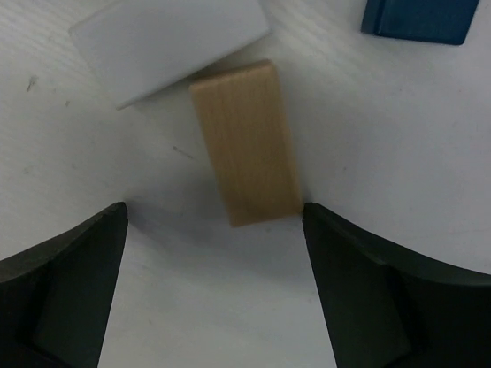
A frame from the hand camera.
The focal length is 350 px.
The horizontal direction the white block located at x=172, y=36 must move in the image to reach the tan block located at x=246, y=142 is right.
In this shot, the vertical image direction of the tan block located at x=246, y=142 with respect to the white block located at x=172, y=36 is down.
